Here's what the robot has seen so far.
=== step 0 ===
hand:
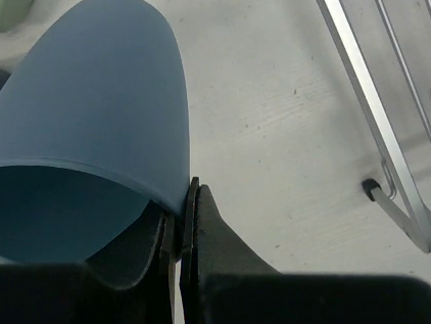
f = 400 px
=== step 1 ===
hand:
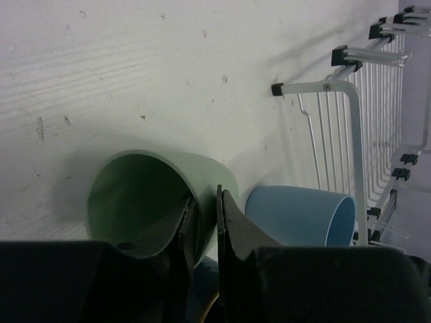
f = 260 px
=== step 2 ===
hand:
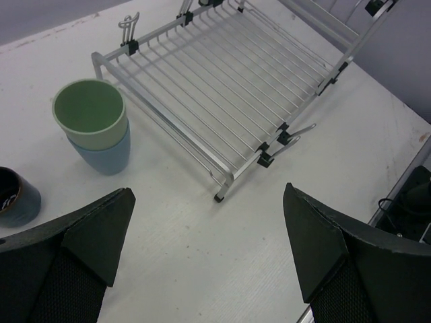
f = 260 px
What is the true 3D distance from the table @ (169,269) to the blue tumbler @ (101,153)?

about 0.190m

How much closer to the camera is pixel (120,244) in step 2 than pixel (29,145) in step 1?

0.027m

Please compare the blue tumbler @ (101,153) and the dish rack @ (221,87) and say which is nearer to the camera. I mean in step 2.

the blue tumbler

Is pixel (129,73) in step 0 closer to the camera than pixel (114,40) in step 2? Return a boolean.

true

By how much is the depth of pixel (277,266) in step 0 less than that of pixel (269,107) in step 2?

0.192m

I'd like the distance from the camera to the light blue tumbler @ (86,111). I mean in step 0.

about 0.113m

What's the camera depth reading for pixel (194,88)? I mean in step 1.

about 0.238m

